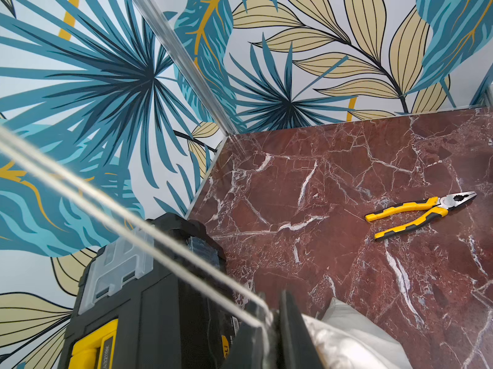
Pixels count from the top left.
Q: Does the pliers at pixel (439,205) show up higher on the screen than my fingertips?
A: yes
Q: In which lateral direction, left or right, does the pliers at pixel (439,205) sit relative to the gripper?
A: right
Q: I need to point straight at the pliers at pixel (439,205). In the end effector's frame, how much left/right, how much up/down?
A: right by 291mm and down by 105mm
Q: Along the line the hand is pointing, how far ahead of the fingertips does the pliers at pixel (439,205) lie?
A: 241mm
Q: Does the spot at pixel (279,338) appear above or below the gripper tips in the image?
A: below
